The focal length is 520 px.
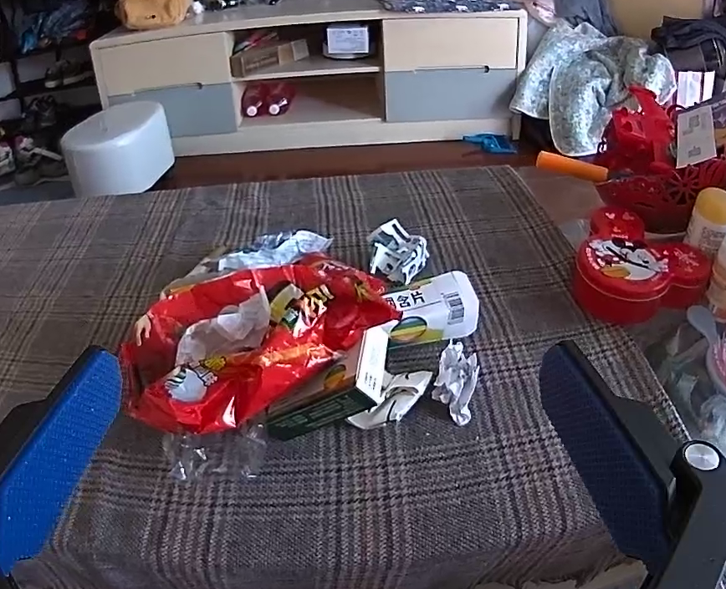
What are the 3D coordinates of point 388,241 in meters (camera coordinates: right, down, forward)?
(0.027, -0.055, 0.543)

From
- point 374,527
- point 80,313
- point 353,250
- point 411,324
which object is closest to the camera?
point 374,527

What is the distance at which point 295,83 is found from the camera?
1.808 metres

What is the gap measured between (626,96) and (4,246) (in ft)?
5.650

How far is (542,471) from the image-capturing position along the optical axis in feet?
1.159

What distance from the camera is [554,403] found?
10.9 cm

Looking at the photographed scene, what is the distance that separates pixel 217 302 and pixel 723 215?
49.9 centimetres

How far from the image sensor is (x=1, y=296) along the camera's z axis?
0.510 meters

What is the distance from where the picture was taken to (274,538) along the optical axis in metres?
0.321

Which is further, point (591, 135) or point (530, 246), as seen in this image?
point (591, 135)

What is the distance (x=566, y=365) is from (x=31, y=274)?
632 mm

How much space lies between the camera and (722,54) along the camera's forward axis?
4.177 feet

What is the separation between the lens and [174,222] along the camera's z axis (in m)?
0.631

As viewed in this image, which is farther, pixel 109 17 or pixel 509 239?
pixel 109 17

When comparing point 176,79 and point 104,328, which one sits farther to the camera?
point 176,79

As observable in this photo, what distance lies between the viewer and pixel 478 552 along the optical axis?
0.311 metres

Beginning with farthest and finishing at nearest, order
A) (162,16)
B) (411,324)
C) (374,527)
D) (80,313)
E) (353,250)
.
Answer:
(162,16), (353,250), (80,313), (411,324), (374,527)

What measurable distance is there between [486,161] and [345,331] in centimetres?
139.0

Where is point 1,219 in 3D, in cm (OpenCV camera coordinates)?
(-56.2, -9.6, 65.4)

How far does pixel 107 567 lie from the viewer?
1.031 feet

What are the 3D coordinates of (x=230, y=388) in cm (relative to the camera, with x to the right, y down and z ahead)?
(-8.6, 6.4, 33.0)

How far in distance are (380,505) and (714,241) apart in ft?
1.372

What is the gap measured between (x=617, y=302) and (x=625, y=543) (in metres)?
0.421
